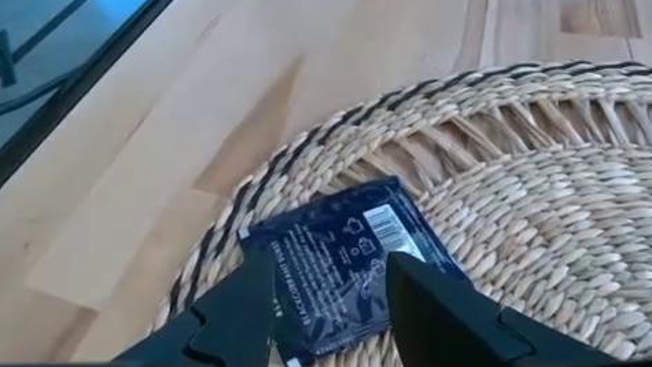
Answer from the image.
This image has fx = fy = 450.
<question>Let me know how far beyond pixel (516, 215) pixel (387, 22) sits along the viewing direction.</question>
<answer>106 mm</answer>
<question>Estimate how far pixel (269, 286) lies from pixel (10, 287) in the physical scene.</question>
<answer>160 mm</answer>
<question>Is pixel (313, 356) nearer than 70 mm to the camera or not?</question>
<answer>No</answer>
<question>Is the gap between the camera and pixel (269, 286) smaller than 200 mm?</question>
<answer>Yes</answer>
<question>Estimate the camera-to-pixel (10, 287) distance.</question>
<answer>184 mm</answer>
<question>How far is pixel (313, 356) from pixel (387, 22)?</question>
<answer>225 mm</answer>
